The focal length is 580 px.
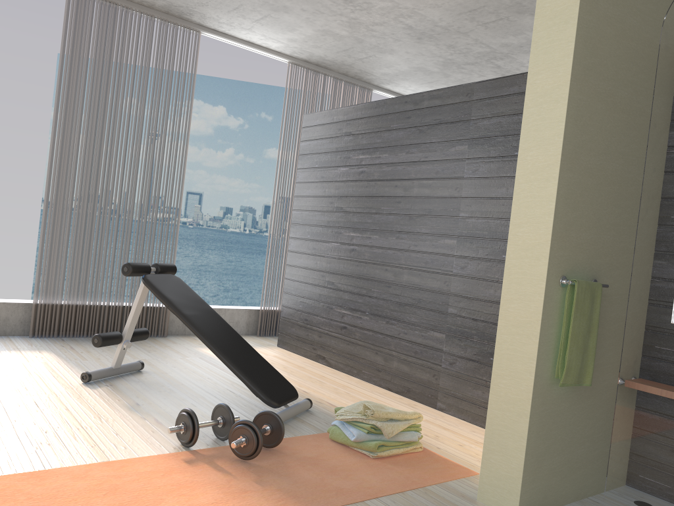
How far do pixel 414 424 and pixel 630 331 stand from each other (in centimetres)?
127

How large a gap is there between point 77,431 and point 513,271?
208cm

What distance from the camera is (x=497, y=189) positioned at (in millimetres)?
3571

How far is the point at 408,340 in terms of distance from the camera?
406 centimetres

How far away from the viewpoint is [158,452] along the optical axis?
2562 mm

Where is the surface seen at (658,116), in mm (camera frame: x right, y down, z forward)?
(1111, -470, 2017)

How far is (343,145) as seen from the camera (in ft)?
15.8

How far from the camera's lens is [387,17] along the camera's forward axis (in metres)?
4.47

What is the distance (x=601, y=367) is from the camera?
2591mm

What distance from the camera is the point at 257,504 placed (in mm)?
2170

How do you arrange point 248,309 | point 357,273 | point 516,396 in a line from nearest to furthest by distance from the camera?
point 516,396 < point 357,273 < point 248,309

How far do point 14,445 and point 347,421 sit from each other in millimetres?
1501

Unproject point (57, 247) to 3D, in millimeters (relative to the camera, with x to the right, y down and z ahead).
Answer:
(-2204, -44, 4604)

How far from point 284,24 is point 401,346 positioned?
282 cm

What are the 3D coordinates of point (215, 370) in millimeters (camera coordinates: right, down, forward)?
(-870, 841, 4180)

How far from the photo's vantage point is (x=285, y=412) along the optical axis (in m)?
3.16

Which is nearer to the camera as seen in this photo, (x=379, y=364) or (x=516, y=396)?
(x=516, y=396)

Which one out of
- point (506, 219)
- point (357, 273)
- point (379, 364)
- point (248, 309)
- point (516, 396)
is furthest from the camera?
point (248, 309)

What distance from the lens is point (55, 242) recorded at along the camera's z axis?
4620 mm

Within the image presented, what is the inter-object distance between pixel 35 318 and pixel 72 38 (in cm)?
220

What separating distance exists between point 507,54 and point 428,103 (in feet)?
4.40

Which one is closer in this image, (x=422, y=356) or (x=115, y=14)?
(x=422, y=356)

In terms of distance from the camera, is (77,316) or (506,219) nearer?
(506,219)
